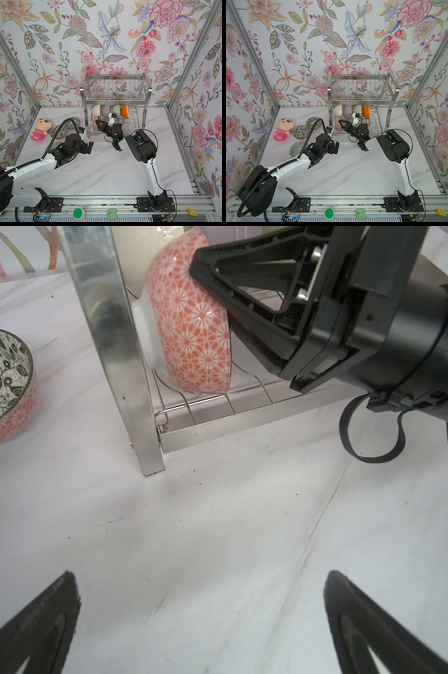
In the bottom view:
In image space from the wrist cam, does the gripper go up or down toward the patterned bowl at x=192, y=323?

Up.

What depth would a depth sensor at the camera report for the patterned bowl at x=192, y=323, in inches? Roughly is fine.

6 inches.

